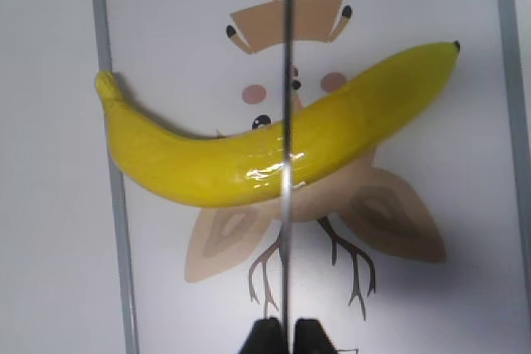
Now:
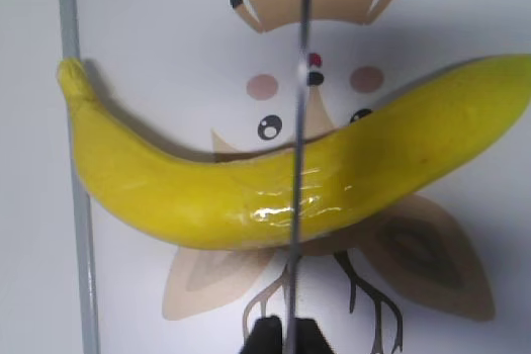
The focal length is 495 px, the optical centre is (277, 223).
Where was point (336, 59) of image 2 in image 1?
[309, 69]
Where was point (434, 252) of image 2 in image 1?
[395, 211]
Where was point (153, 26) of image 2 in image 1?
[169, 55]
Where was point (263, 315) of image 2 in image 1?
[264, 272]
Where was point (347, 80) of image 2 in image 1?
[318, 84]
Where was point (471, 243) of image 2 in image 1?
[423, 202]
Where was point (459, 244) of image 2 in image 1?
[414, 203]
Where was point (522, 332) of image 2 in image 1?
[469, 270]
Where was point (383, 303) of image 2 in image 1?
[358, 255]
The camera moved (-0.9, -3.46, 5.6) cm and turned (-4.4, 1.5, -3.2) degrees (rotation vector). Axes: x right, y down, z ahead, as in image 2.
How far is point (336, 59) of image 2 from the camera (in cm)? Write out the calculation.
Match in image 1: (309, 69)
Lens distortion: small
With the camera's turn undone = (309, 69) rotated by (4.4, -1.5, 3.2) degrees = (307, 28)
Parallax in y = 28 − 59 = -31 px
Pixels from centre = 28 − 223 = -195 px
Depth = (focal length × move down − pixels from centre × move ahead) / parallax = (495 × (-3.46) − (-195) × 5.6) / (-31) = (-1712.7 − (-1092)) / (-31) = -620.7 / (-31) = 20.0 cm
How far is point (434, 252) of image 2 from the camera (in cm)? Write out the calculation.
Match in image 1: (395, 211)
Lens distortion: small
With the camera's turn undone = (395, 211) rotated by (4.4, -1.5, 3.2) degrees = (383, 179)
Parallax in y = 179 − 252 = -73 px
Pixels from centre = 179 − 223 = -44 px
Depth = (focal length × move down − pixels from centre × move ahead) / parallax = (495 × (-3.46) − (-44) × 5.6) / (-73) = (-1712.7 − (-246.4)) / (-73) = -1466.3 / (-73) = 20.1 cm
